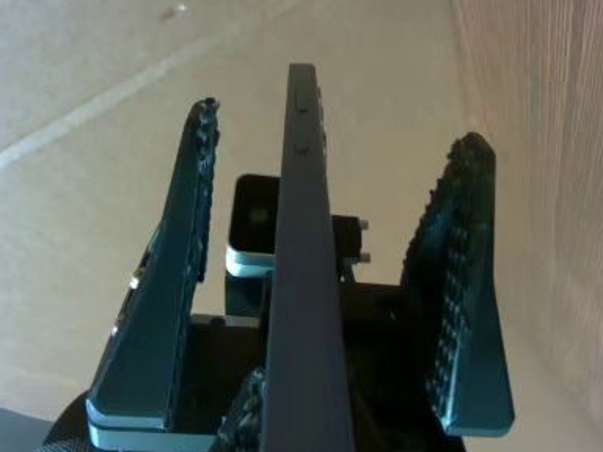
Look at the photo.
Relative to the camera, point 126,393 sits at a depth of 0.126 m.
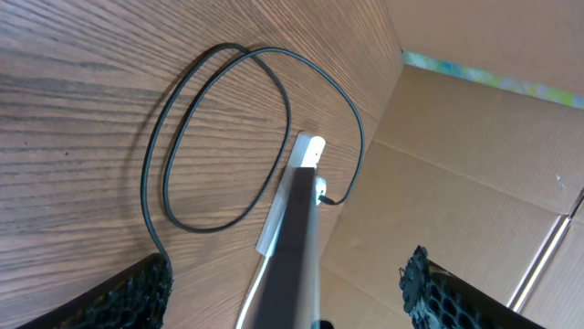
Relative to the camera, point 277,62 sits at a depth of 0.337 m.
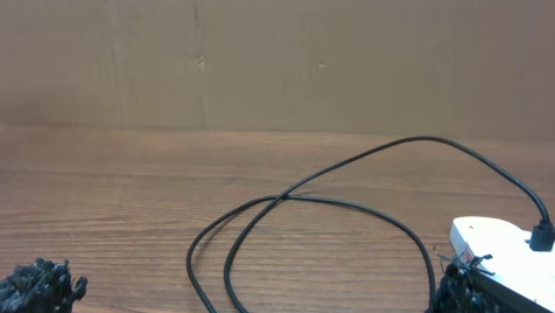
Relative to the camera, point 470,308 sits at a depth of 0.086 m.
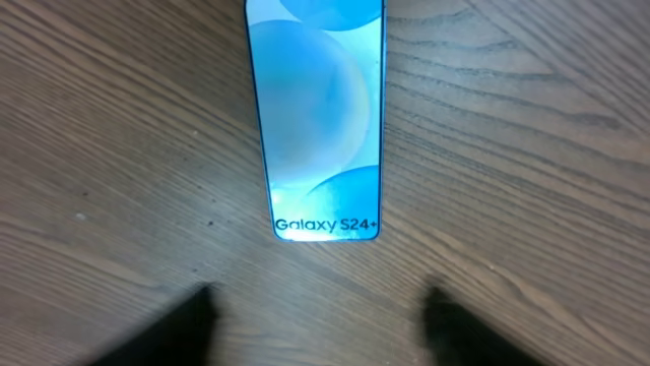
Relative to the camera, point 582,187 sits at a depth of 0.214 m.
